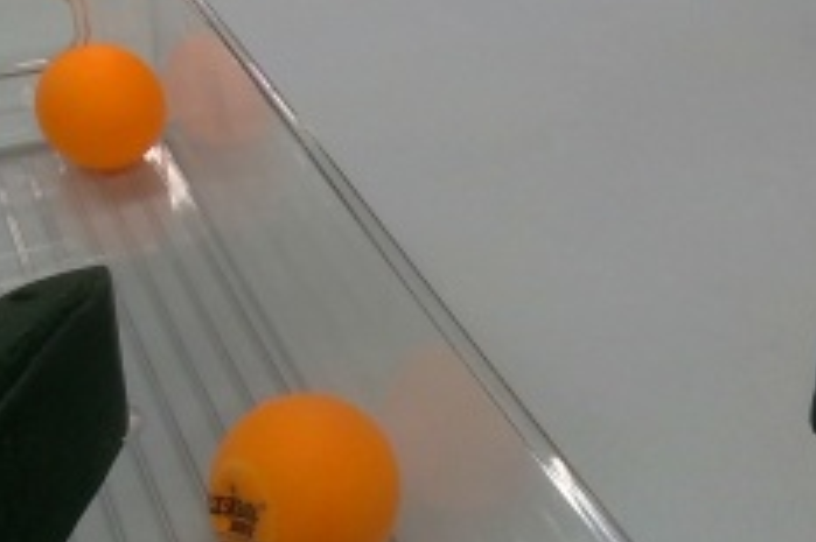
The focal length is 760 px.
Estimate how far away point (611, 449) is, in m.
0.209
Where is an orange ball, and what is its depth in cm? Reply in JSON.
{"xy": [302, 484], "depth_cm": 14.3}
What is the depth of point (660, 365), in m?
0.233
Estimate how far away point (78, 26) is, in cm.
24.6
